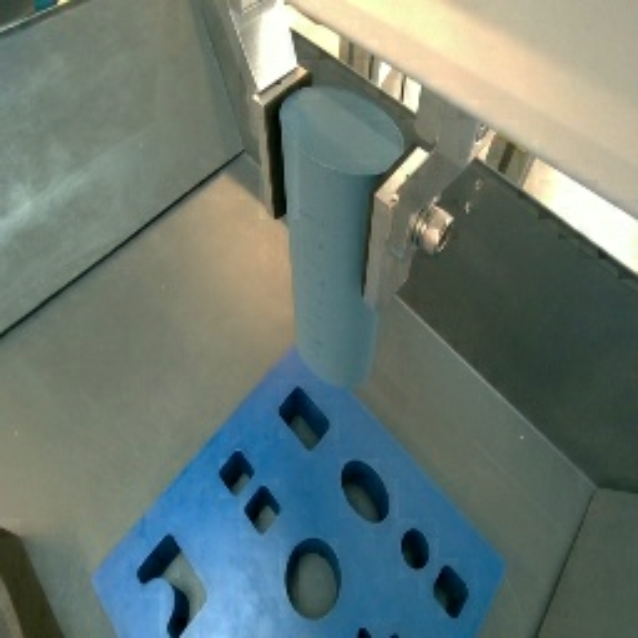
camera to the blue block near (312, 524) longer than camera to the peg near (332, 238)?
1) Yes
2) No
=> 1) Yes
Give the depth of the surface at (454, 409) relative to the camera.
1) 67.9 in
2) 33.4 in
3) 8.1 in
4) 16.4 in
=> 4) 16.4 in
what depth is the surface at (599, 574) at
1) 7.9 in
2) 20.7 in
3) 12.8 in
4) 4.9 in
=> 3) 12.8 in
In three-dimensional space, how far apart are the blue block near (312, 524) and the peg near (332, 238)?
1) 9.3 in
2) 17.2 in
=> 1) 9.3 in
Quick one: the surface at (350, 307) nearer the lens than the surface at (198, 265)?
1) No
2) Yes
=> 2) Yes
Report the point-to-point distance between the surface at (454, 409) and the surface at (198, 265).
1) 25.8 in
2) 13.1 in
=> 2) 13.1 in
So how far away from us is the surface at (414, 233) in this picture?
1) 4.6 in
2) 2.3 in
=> 1) 4.6 in
